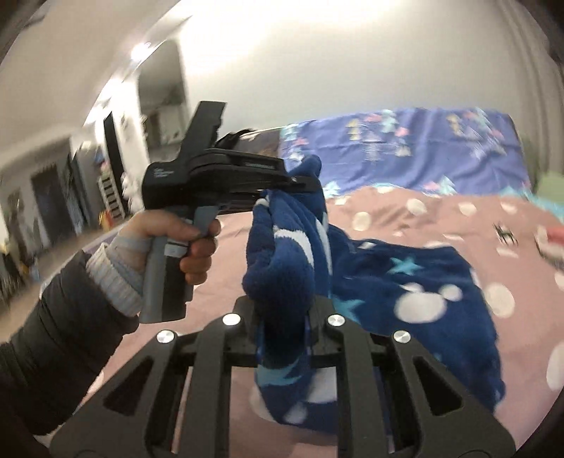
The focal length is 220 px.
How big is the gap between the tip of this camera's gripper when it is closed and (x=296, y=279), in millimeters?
46

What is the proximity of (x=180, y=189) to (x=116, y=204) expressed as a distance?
423.6 centimetres

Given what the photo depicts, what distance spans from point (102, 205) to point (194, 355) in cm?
443.9

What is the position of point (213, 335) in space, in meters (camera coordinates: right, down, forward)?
(-0.025, 0.040, 0.068)

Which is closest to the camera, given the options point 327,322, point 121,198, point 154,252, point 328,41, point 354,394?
point 354,394

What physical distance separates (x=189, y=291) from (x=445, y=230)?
26.18 inches

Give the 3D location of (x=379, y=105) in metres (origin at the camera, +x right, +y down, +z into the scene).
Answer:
(0.558, -0.691, 1.033)

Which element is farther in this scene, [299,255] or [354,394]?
[299,255]

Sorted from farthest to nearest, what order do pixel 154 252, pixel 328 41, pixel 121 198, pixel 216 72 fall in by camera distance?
pixel 121 198 → pixel 216 72 → pixel 328 41 → pixel 154 252

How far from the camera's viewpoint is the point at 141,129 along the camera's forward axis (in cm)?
235.0

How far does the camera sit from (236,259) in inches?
20.78

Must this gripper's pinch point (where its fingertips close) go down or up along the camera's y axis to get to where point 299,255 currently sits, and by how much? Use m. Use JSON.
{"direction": "up", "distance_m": 0.023}

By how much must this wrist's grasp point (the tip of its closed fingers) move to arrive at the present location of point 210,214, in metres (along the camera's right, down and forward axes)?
(-0.059, -0.045, 0.037)

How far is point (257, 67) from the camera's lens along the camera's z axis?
1277 millimetres

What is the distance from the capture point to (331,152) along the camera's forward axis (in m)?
1.11

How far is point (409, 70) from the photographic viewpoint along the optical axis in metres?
0.87

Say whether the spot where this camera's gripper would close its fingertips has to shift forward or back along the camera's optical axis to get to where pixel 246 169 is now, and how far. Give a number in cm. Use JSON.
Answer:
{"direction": "forward", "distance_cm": 2.1}

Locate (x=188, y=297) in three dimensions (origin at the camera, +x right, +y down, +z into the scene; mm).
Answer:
(-80, 61, 163)

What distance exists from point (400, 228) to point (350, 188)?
49.0cm

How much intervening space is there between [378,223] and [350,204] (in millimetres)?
159

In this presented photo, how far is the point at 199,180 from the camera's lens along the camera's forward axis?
146mm

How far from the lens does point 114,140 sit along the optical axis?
2566mm

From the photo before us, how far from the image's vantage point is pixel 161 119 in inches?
129.76

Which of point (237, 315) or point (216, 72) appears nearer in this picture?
point (237, 315)

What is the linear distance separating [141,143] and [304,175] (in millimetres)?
3221

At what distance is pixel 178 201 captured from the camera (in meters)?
0.15

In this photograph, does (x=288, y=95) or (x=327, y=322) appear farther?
(x=288, y=95)
